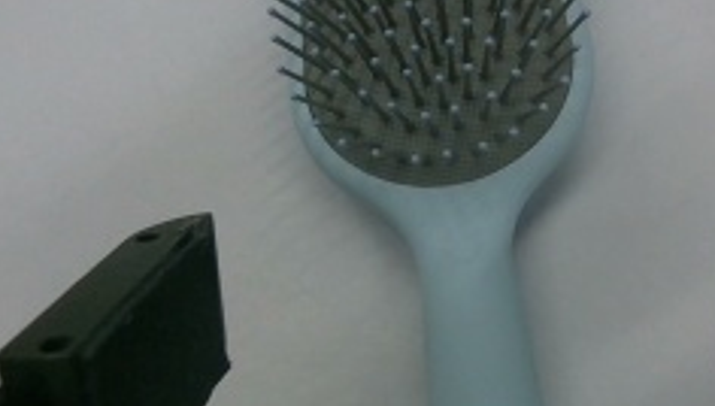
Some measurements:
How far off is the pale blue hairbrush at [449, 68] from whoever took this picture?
Approximately 15.1 centimeters.
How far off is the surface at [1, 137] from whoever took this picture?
Approximately 19.7 centimeters.
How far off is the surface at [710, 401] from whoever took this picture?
Approximately 13.6 centimeters.
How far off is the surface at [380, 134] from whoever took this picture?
Approximately 15.2 centimeters.
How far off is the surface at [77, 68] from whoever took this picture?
Approximately 19.9 centimeters.
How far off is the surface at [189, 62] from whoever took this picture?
Approximately 19.0 centimeters.
